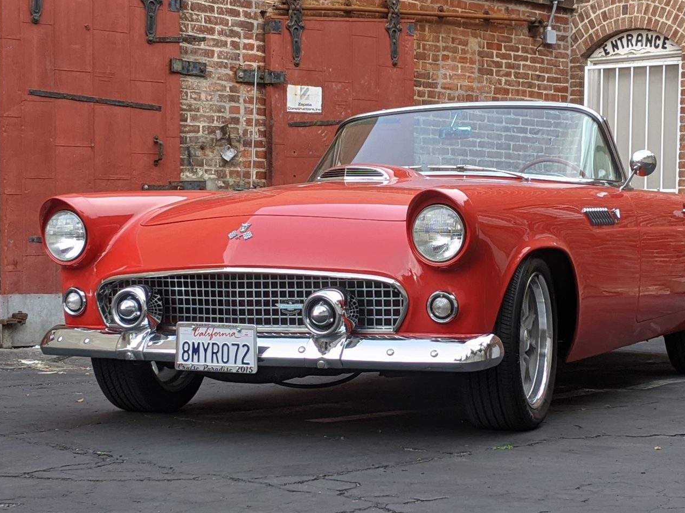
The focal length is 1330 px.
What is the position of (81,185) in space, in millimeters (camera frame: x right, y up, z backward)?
(-1934, 528, -9884)

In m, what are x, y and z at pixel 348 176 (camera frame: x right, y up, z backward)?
(0.03, 0.38, -6.25)

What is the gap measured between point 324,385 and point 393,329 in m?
0.93

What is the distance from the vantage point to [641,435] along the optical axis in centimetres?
540

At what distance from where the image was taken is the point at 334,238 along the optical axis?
500 centimetres

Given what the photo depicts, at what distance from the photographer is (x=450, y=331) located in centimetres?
487

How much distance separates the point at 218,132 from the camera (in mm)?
10938

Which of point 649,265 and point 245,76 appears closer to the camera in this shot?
point 649,265

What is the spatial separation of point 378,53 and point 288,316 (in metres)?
7.44

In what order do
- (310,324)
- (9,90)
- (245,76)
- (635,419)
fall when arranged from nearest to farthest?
(310,324) < (635,419) < (9,90) < (245,76)

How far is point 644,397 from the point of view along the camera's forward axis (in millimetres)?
6639

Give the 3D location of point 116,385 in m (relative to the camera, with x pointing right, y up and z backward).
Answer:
(-1.00, -0.57, -5.90)

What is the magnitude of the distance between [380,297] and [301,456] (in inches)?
25.6

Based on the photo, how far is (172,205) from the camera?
229 inches

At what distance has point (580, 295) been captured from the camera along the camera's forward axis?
558cm

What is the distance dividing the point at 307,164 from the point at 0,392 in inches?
201

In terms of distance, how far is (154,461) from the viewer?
4770 millimetres

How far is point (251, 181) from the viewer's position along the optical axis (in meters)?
11.3

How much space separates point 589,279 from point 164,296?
1805 millimetres

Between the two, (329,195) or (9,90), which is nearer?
(329,195)

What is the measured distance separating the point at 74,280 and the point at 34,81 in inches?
171

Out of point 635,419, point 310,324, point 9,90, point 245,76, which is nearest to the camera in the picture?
point 310,324

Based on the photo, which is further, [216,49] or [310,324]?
[216,49]
